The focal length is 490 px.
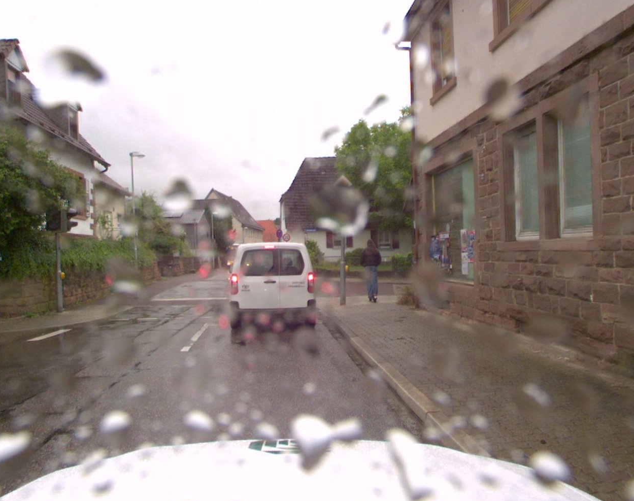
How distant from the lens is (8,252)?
12315mm

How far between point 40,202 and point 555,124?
38.4 ft

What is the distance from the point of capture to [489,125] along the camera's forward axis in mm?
8209

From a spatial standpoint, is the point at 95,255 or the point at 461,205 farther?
the point at 95,255

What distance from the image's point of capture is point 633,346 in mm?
5155

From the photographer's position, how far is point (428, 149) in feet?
35.9

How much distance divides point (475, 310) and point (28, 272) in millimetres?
10974

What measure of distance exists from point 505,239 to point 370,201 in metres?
31.9

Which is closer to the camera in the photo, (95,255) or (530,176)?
(530,176)

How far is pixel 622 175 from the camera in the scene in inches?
209

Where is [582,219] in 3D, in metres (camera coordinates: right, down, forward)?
(3.24, -0.38, 6.32)

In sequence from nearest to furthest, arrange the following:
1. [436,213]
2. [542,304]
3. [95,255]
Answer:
1. [542,304]
2. [436,213]
3. [95,255]

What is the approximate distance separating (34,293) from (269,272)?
7555 mm

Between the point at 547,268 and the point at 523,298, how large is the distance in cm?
75

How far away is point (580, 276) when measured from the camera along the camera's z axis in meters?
5.92

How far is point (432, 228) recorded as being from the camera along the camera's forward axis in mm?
11528

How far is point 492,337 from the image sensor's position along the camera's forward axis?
307 inches

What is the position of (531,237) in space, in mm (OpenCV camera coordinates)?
(3097, -178, 7452)

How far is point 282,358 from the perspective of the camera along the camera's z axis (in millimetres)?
9605

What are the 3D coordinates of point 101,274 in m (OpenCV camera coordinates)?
(-8.40, 0.93, 18.48)

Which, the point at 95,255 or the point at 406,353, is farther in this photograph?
the point at 95,255

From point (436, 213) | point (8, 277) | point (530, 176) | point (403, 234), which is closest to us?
point (530, 176)

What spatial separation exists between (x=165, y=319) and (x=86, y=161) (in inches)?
563
